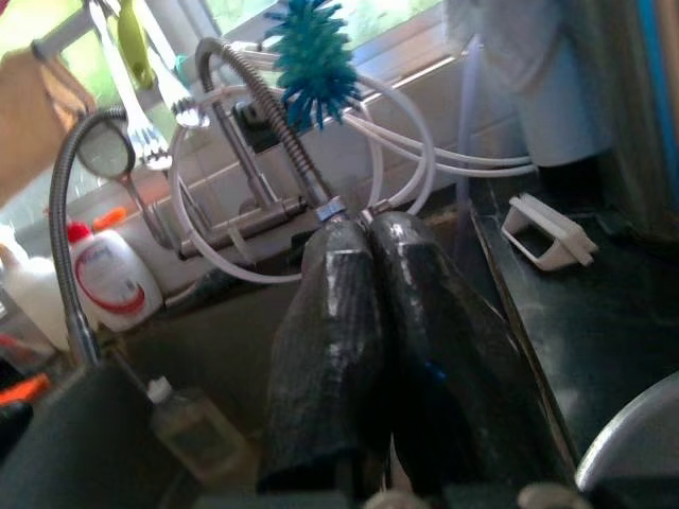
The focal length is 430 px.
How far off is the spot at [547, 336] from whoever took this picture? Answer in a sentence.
Relative to the camera, the spot at [547, 336] sits at a depth of 8.4 in.

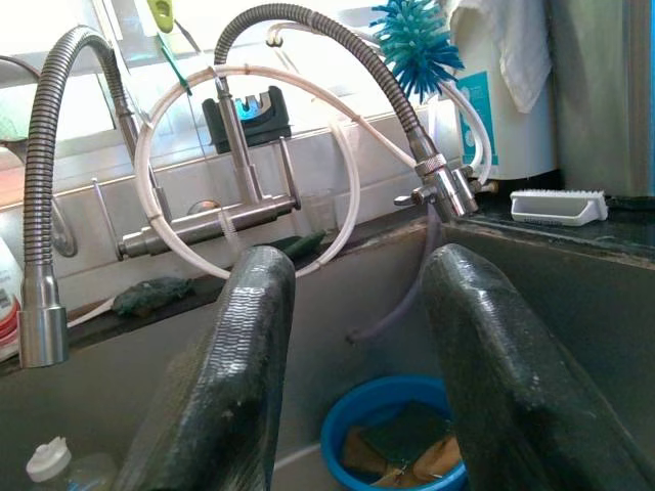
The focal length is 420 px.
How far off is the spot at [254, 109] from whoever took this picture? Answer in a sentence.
Relative to the camera, the spot at [254, 109] sits at a depth of 17.9 in.

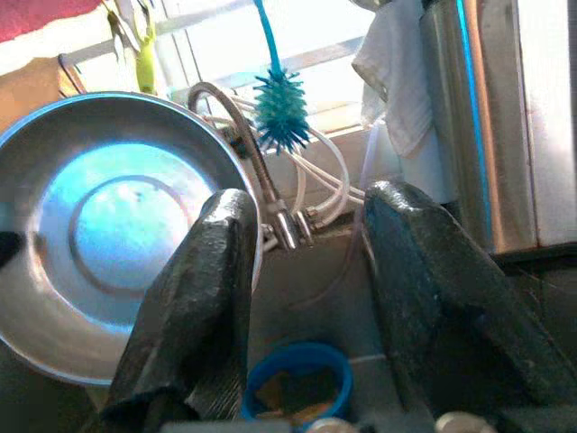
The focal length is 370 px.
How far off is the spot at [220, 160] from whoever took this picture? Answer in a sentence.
Relative to the camera, the spot at [220, 160] sits at a depth of 9.7 in.

